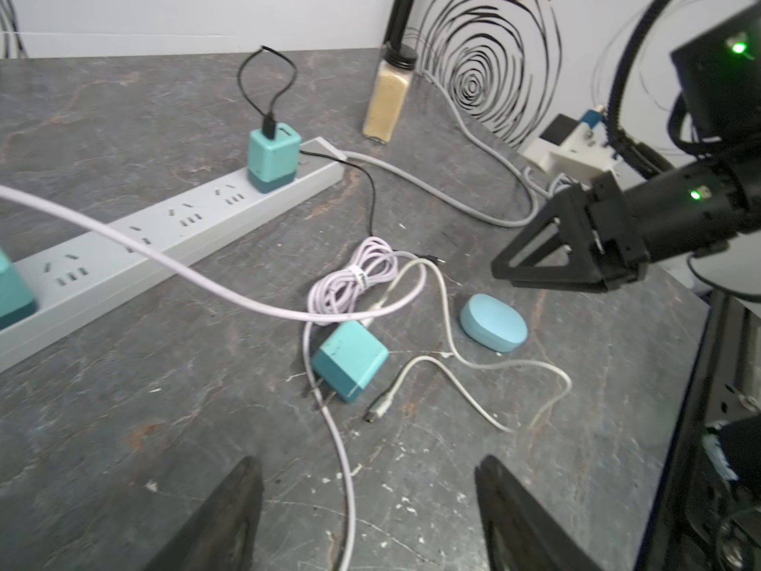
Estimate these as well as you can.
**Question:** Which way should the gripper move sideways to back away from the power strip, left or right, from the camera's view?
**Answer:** Right.

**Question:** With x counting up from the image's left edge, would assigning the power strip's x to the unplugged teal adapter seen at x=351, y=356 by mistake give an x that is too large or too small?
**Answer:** Too small.

